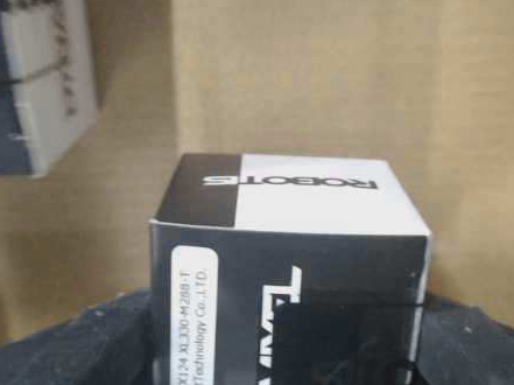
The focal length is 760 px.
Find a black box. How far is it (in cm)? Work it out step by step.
Pixel: (290, 260)
Endpoints: (154, 330), (417, 336)
Size in pixels = √((417 - 154)² + (336 - 330)²) = 263 px
Real size ≈ 4.5 cm
Depth = focal length · real size / size in pixels = 760 · 4.5 / 263 = 13.0 cm
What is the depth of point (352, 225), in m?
0.126
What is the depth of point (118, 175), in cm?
18.7
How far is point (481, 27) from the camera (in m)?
0.171
